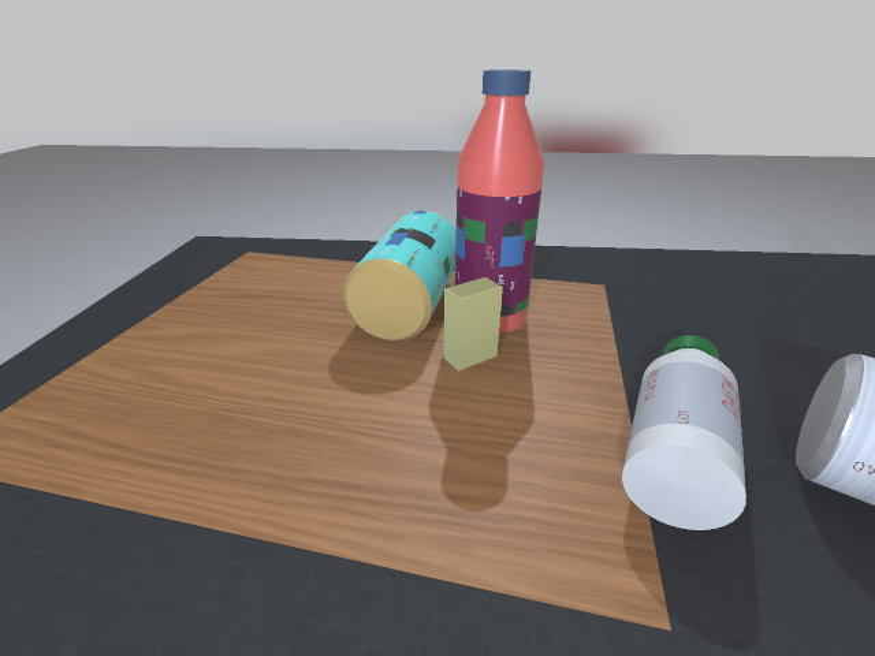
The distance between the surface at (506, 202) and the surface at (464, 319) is 3.2 in.
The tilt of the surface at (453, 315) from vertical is 0°.
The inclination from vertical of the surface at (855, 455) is 9°.
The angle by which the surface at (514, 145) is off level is 64°.
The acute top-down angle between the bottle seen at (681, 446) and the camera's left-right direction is 63°.
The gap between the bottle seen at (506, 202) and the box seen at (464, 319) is 0.7 in.
